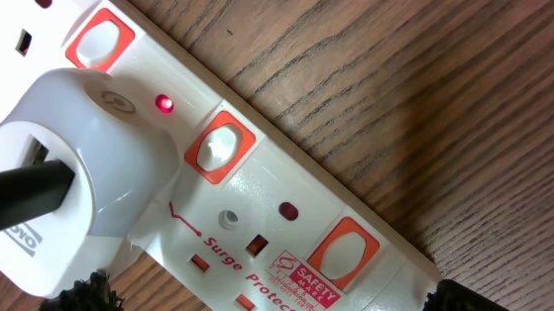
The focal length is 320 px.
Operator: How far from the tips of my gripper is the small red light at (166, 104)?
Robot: 7.1 centimetres
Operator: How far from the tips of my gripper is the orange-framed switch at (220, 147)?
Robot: 5.0 centimetres
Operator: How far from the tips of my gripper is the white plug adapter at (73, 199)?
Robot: 6.1 centimetres
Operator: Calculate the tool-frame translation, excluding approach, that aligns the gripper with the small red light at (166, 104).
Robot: left 3.8 centimetres, up 4.9 centimetres
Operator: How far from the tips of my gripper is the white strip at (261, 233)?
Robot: 2.2 centimetres
